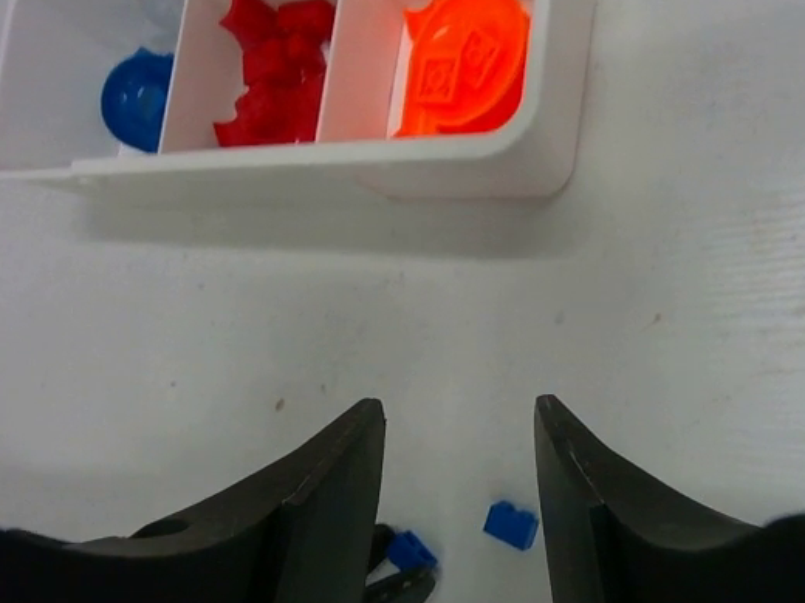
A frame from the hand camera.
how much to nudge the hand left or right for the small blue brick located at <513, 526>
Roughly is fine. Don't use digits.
right by sixteen millimetres
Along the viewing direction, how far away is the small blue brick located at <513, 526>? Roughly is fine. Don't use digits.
two hundred two millimetres
